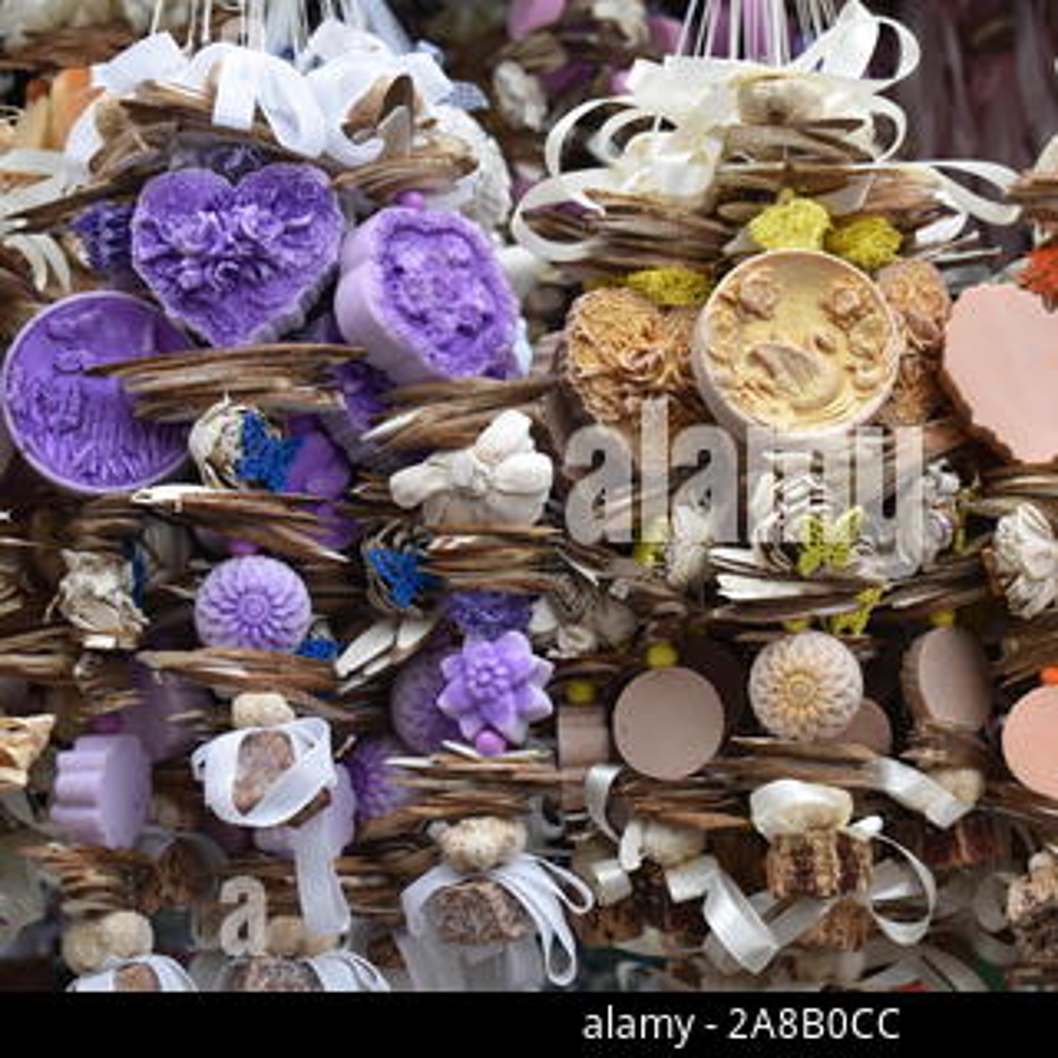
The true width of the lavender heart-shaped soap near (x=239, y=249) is 7 cm.
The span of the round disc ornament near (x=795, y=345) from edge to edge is 7 cm.
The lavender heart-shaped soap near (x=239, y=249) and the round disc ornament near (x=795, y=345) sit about 18 cm from each other.
